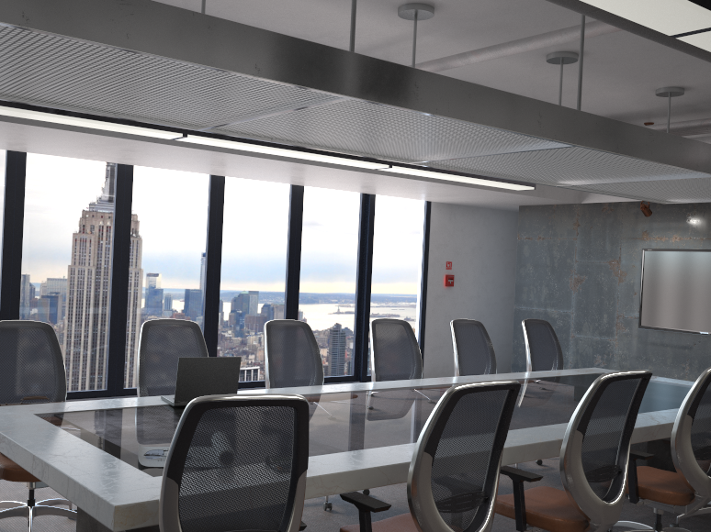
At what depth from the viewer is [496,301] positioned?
1253 centimetres

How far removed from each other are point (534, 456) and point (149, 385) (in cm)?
245

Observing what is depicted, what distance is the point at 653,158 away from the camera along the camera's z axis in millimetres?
5029

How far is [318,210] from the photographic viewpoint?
1040 centimetres

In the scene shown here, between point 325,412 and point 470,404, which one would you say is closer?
point 470,404

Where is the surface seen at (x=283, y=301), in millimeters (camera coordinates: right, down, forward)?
(-898, 440, 10092)

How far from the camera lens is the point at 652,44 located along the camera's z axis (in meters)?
6.24

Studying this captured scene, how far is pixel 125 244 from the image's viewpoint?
8.72 metres

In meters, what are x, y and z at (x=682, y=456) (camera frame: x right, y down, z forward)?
(1.69, 0.99, 4.29)

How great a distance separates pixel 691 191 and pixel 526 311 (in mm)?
4734

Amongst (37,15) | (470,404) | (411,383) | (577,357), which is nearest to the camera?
(37,15)

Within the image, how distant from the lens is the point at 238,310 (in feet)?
31.7

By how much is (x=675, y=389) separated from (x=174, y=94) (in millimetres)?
4572

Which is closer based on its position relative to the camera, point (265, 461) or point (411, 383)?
point (265, 461)

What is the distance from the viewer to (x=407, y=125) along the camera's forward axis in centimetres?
423

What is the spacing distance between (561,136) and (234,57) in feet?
6.75

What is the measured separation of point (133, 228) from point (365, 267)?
10.9 ft

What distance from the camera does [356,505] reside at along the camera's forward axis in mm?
3241

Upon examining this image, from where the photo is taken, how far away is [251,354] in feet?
32.2

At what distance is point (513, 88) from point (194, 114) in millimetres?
4480

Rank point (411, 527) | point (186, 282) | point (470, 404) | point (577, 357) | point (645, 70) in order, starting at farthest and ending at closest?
point (577, 357)
point (186, 282)
point (645, 70)
point (411, 527)
point (470, 404)

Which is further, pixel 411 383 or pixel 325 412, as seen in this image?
pixel 411 383

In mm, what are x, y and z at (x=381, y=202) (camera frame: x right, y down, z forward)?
(350, -860, 11016)
